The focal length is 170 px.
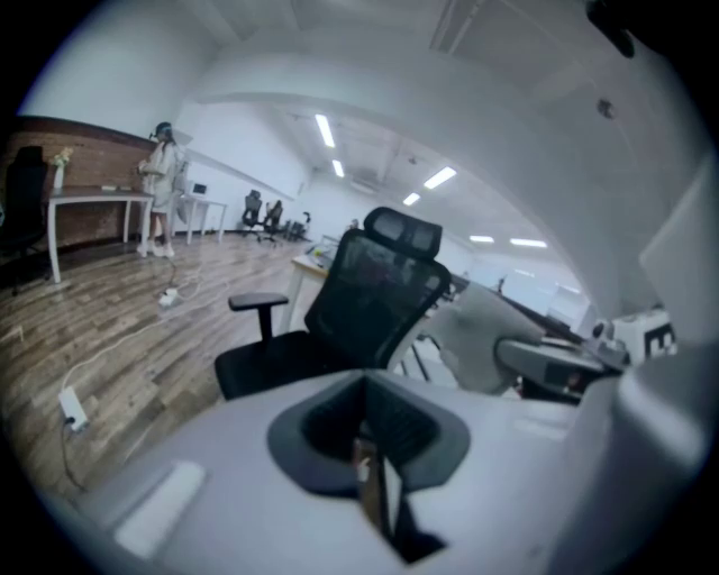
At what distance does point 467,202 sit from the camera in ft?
13.999

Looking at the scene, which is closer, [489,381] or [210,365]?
[489,381]

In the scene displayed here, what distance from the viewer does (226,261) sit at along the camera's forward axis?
6.954 feet

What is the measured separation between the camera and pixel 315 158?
5.054m

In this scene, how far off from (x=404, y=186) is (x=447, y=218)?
1.916 metres

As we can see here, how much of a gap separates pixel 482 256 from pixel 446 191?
3.028 metres

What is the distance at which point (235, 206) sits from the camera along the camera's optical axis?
3.208 metres

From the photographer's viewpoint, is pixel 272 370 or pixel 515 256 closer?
pixel 272 370

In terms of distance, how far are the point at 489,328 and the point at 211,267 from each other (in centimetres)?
261.9

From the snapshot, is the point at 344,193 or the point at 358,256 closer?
the point at 358,256

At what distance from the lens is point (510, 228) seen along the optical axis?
4124 mm

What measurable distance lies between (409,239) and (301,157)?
19.653ft

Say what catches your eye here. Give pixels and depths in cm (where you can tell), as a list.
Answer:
- person (164, 180)
- chair (372, 298): 69.3 cm
- cloth (479, 337): 15.5 cm

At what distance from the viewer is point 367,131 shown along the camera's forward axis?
3.078 meters

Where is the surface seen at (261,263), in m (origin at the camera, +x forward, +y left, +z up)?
(2.609, 1.674, 0.426)

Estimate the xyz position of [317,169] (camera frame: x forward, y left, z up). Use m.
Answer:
(5.669, 1.658, 4.661)

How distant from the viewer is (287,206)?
17.568 feet

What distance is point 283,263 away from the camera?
307.4 centimetres
